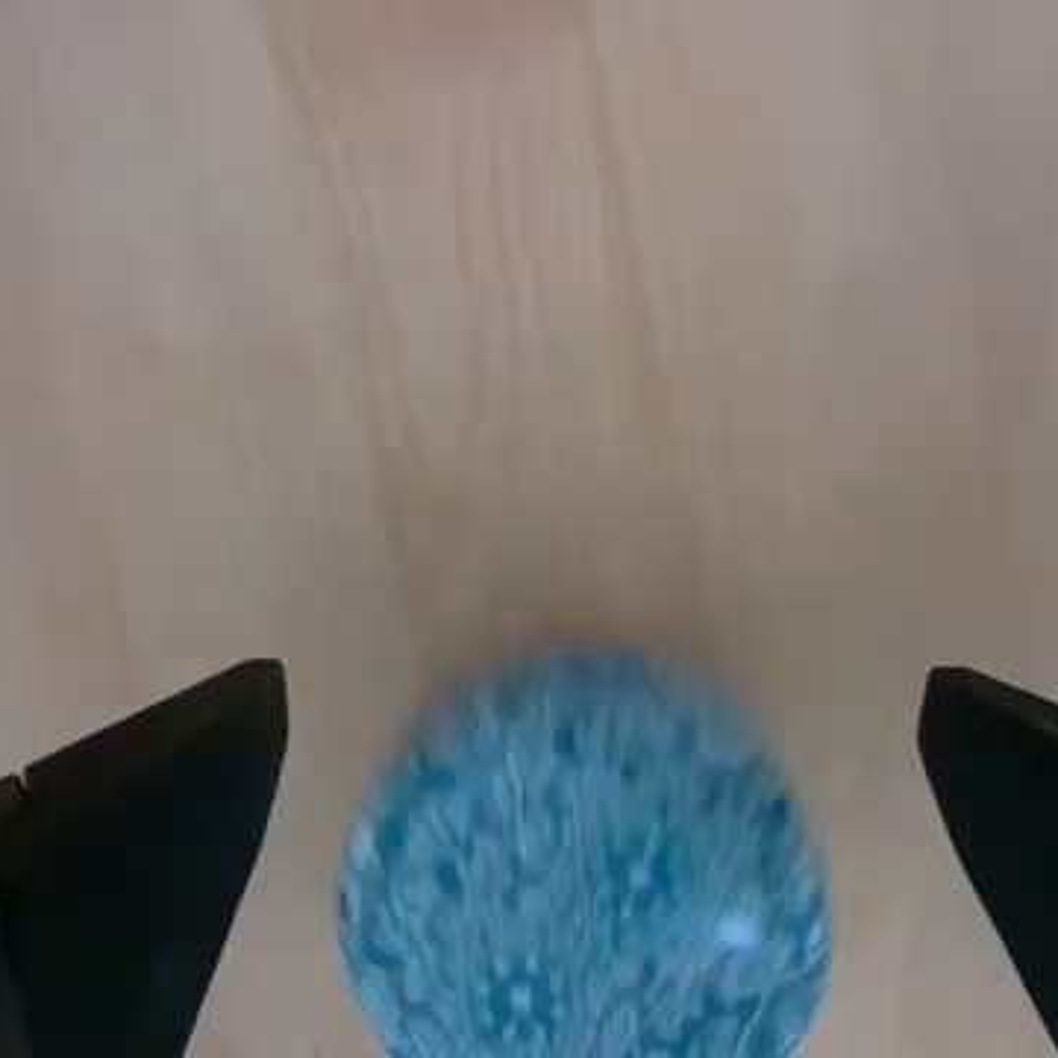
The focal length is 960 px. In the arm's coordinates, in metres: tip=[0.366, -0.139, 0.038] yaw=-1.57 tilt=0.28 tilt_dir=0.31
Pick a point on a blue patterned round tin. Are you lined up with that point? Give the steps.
Blue patterned round tin: pixel (586, 862)
Spot straight below the gripper: (599, 668)
Offset right in the image ≈ -0.001 m
Offset up in the image ≈ -0.021 m
Image right, in the arm's axes = (cos(yaw), sin(yaw)) = (cos(-1.57), sin(-1.57)) = (0.001, -1.000)
Image up, in the arm's axes = (-sin(yaw), cos(yaw)) = (1.000, 0.001)
Move = offset right × image right + offset up × image up = -0.001 × (0.001, -1.000) + (-0.021) × (1.000, 0.001) = (-0.021, 0.001) m
New position = tip + move = (0.366, -0.139) + (-0.021, 0.001) = (0.345, -0.138) m
Distance to move = √((-0.021)² + 0.001²) = 0.021 m
Lined up (within 0.02 m)? 0.021 ≥ 0.02, so no
